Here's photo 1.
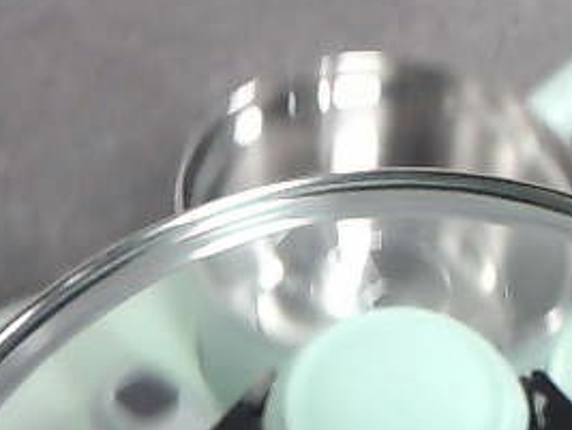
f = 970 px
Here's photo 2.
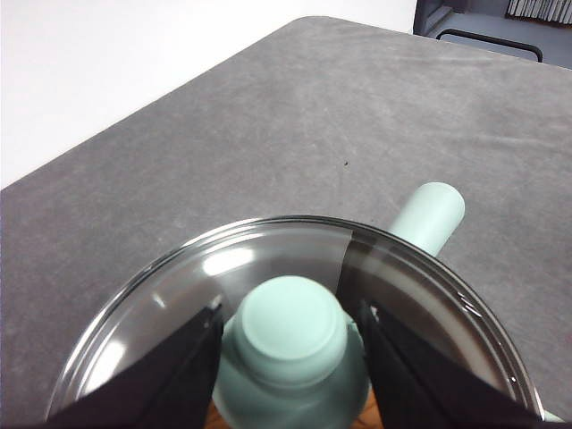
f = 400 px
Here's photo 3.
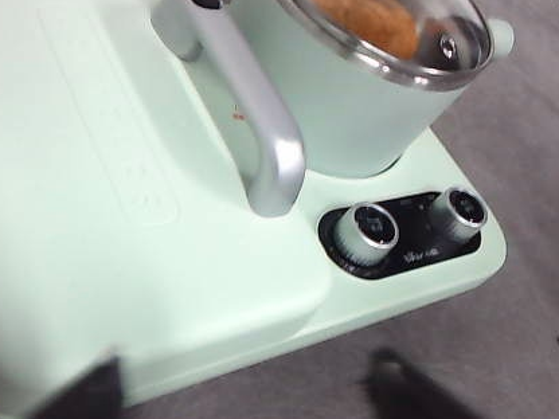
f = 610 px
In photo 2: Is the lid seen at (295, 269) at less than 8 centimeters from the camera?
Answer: no
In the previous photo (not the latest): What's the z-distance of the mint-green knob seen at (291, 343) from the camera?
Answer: 10.4 centimeters
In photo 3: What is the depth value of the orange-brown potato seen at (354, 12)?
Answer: 37.7 centimeters
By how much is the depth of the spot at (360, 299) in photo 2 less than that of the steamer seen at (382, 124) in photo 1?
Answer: 22.9 centimeters
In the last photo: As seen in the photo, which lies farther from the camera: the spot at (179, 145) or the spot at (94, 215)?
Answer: the spot at (179, 145)
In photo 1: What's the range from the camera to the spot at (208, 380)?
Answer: 18.4 centimeters
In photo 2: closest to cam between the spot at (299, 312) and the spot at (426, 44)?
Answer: the spot at (299, 312)
